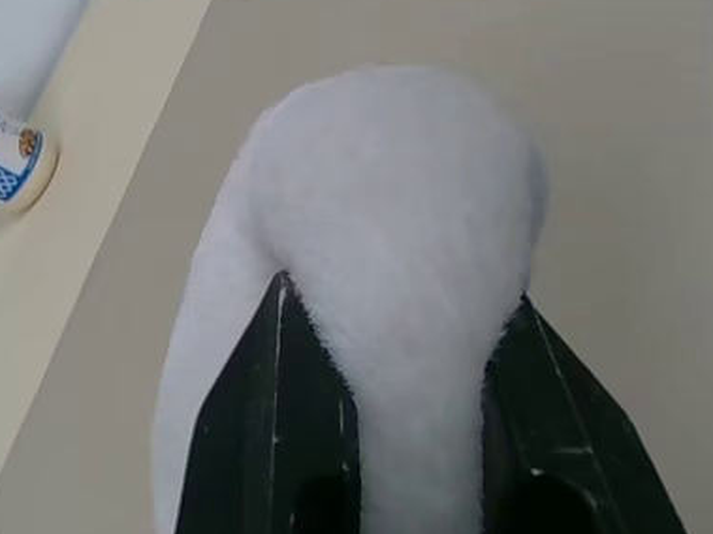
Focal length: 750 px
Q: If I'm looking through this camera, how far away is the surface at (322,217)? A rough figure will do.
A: About 8 centimetres
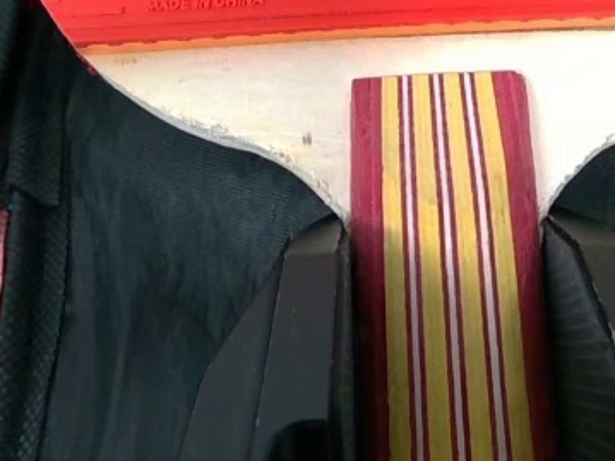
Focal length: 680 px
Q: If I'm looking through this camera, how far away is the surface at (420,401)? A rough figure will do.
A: About 8 centimetres
